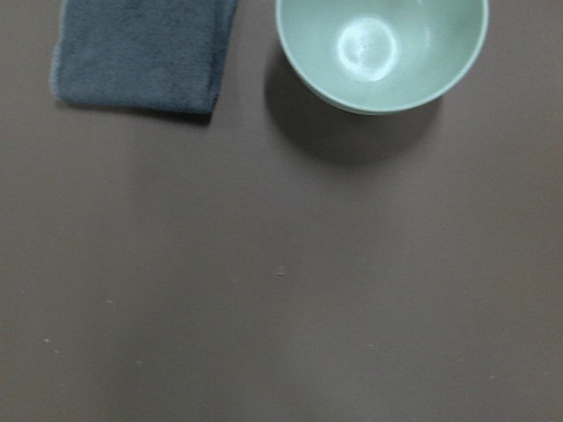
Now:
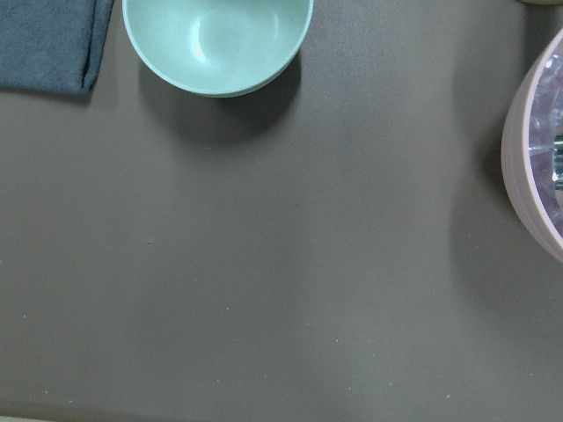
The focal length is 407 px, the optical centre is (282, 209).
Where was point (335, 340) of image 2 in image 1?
[491, 379]
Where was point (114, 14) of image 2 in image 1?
[237, 26]
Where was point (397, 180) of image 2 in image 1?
[549, 203]
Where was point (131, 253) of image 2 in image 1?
[261, 288]
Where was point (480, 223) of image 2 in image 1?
out of view
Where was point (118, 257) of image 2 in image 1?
[246, 292]
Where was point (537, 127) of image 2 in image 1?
out of view
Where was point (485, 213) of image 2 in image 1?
out of view
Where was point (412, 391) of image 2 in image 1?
out of view
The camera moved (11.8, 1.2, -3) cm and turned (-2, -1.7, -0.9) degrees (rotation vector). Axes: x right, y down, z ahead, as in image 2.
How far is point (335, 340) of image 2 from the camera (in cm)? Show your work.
Same point in image 1: (491, 379)
Lens distortion: small
Without the rotation = (491, 379) rotated by (2, 1.7, 0.9) degrees = (501, 368)
Parallax in x = 501 - 335 = 166 px
Pixels from centre = 501 - 282 = 219 px
Depth = (focal length · move right - pixels from centre · move ahead) / parallax = (407 · 11.8 - 219 · (-3)) / 166 = (4802.6 - (-657)) / 166 = 5459.6 / 166 = 32.9 cm
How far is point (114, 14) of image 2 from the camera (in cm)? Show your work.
Same point in image 1: (237, 26)
Lens distortion: small
Without the rotation = (237, 26) rotated by (2, 1.7, 0.9) degrees = (252, 9)
Parallax in x = 252 - 114 = 138 px
Pixels from centre = 252 - 282 = -30 px
Depth = (focal length · move right - pixels from centre · move ahead) / parallax = (407 · 11.8 - (-30) · (-3)) / 138 = (4802.6 - 90) / 138 = 4712.6 / 138 = 34.1 cm
